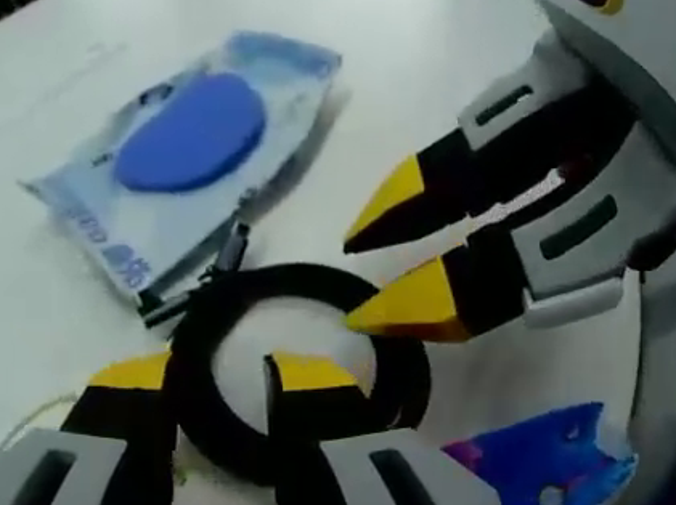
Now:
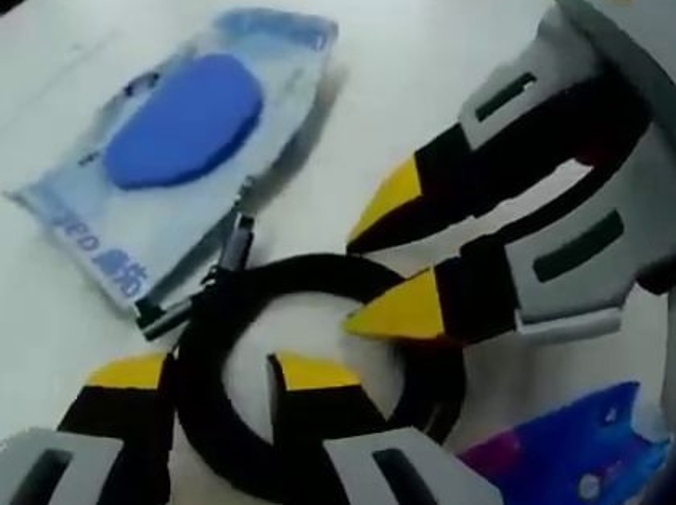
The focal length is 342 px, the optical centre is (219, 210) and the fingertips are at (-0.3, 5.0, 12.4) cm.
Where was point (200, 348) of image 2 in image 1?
[194, 340]
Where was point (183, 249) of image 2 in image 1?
[185, 249]
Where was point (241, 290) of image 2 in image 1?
[234, 290]
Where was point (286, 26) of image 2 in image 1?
[293, 53]
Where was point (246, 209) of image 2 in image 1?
[244, 218]
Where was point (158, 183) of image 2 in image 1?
[164, 188]
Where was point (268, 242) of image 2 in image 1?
[261, 249]
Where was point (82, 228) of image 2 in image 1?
[93, 222]
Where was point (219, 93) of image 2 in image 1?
[226, 110]
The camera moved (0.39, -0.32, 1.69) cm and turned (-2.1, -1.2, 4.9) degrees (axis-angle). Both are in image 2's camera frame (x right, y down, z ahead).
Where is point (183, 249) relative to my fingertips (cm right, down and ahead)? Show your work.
In image 1: (185, 249)
Lens distortion: small
With the camera's turn undone = (185, 249) rotated by (2.1, 1.2, -4.9) degrees = (195, 239)
Shift in x = 195 − 183 = 12 px
Pixels from centre = 195 − 219 = -24 px
Depth = (focal length × move right − pixels from centre × move ahead) / shift = (342 × 0.39 − (-24) × 1.69) / 12 = (133.38 − (-40.56)) / 12 = 173.94 / 12 = 14.5 cm
Right of the camera = (x − centre x) × depth / focal length = (183 − 219) × 14.5 / 342 = -1.5 cm
Down from the camera = (y − centre y) × depth / focal length = (249 − 210) × 14.5 / 342 = 1.7 cm
Offset = (right, down, depth) − fingertips = (-1.5, 1.7, 14.5) − (-0.3, 5.0, 12.4) = (-1.2, -3.3, 2.1) cm
Is that point where the fingertips would close? no
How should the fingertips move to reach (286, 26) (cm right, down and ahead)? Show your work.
In image 1: (293, 53)
Lens distortion: too large to triangulate
Depth by eye ≈ 20.2 cm
Right of the camera ≈ 4.5 cm
Down from the camera ≈ -12.4 cm
Offset = (right, down, depth) − fingertips = (4.5, -12.4, 20.2) − (-0.3, 5.0, 12.4) = (4.8, -17.4, 7.8) cm
Is that point where the fingertips would close? no
